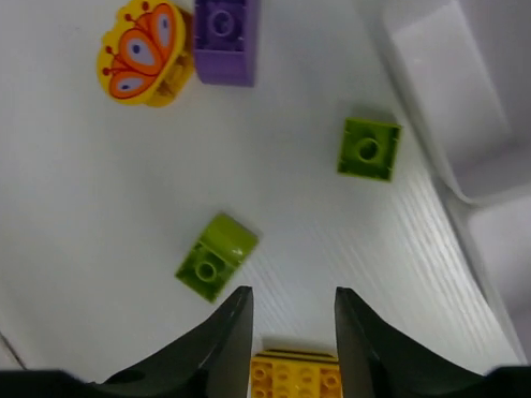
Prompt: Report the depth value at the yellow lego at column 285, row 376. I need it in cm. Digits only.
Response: 28

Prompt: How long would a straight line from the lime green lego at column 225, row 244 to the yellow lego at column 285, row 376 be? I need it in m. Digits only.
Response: 0.10

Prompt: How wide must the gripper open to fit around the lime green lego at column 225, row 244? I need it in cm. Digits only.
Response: 3

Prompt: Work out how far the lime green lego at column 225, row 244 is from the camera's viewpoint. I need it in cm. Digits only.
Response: 26

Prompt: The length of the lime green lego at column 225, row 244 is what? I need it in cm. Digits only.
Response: 5

